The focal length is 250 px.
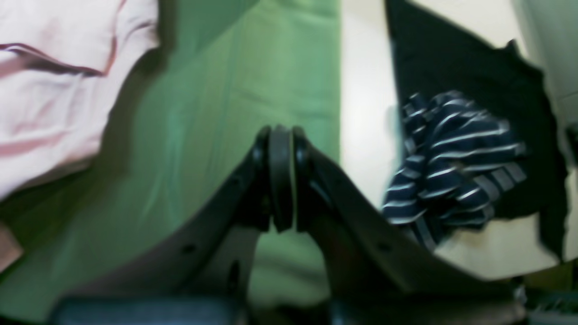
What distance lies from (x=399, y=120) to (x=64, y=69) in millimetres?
435

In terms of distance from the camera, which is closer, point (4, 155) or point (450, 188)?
point (4, 155)

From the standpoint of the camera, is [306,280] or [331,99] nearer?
[306,280]

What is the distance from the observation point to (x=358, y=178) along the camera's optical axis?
1.154ft

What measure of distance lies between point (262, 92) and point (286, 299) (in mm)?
244

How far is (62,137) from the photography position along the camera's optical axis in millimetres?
210

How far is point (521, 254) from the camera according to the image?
1.596ft

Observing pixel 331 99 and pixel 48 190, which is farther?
pixel 331 99

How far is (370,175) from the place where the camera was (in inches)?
14.31

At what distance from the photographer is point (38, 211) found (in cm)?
19.9

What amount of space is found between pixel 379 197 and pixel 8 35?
1.443 feet

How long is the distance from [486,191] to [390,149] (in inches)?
5.30

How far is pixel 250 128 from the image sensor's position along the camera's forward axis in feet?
0.977

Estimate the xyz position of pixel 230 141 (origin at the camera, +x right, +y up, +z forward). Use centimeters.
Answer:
(-6.8, 2.4, 28.2)

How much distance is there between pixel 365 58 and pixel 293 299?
372 millimetres

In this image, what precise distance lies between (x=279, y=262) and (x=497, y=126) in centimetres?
36.0

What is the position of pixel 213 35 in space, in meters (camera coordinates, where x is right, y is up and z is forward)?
(-0.093, 0.156, 0.302)

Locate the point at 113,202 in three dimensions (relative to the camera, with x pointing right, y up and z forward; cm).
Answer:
(-16.0, -3.6, 22.3)

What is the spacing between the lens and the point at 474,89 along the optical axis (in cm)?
52.1

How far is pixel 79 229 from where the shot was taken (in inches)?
8.21

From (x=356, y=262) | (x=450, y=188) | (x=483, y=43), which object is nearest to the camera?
(x=356, y=262)

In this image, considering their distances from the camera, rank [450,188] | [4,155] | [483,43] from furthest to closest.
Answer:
[483,43] → [450,188] → [4,155]

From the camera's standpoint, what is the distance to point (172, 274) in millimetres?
50
